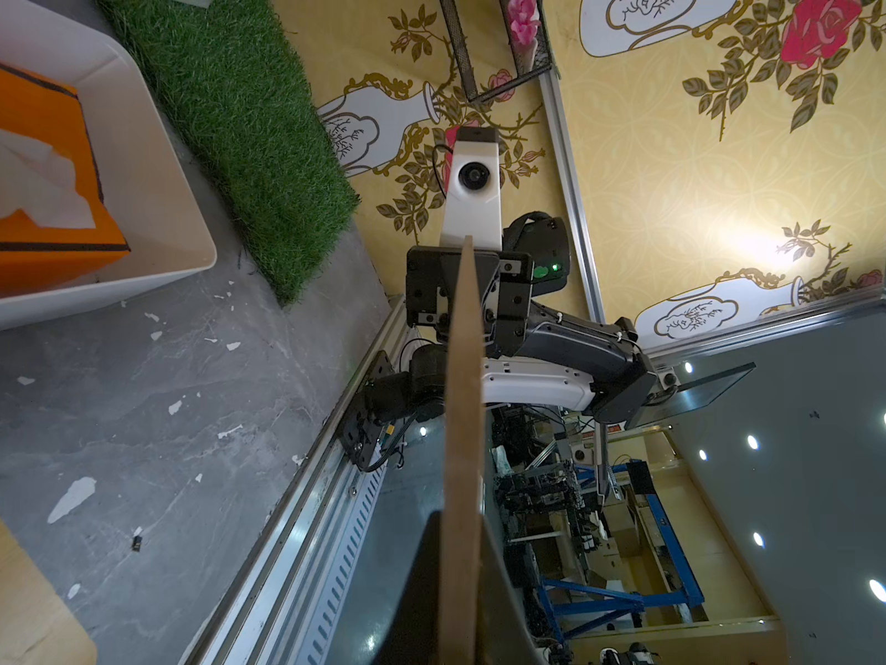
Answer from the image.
do i go right to grab the white box at 10,31?
No

Looking down the gripper's axis, how far ahead of the tips is the white box at 10,31 (inches)? Digits only.
5.9

